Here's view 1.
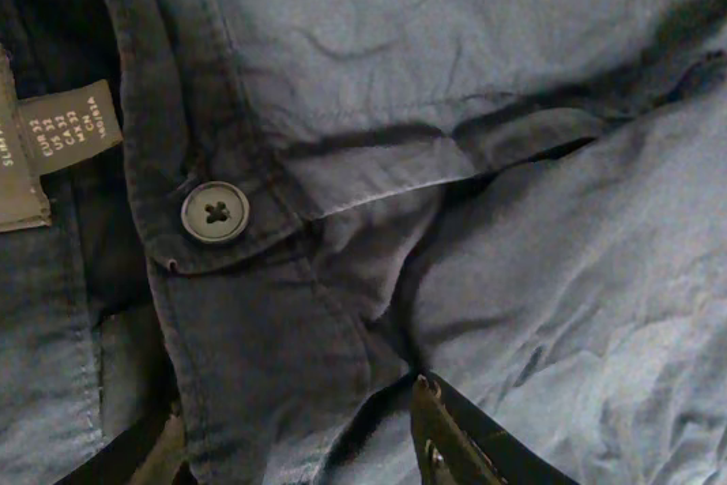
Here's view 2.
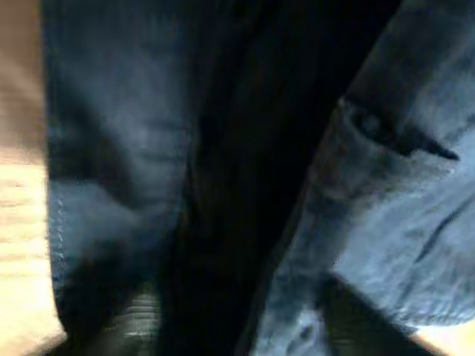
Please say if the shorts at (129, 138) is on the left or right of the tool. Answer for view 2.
left
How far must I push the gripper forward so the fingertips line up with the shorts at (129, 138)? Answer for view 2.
about 2.0 centimetres
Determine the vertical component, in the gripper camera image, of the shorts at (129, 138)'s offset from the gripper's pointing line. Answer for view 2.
up 3.8 centimetres
